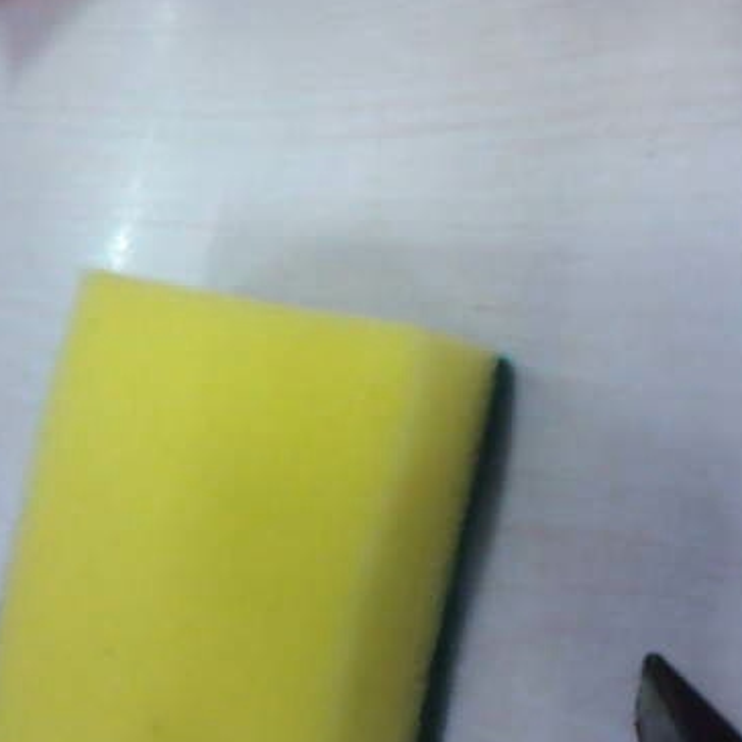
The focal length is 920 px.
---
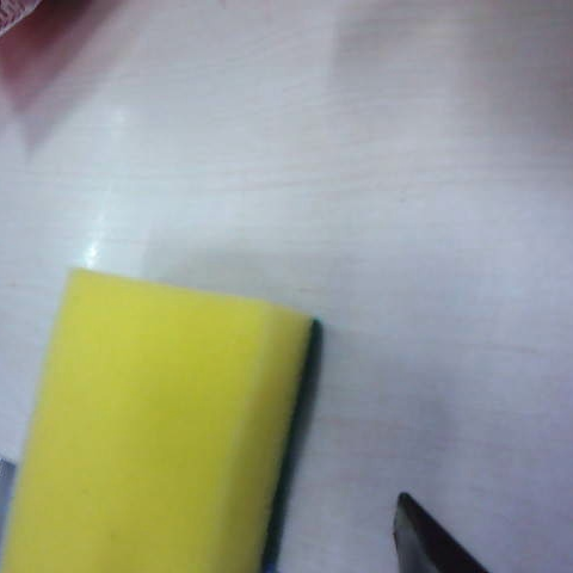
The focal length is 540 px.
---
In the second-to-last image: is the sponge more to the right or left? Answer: Left.
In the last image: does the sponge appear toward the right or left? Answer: Left.
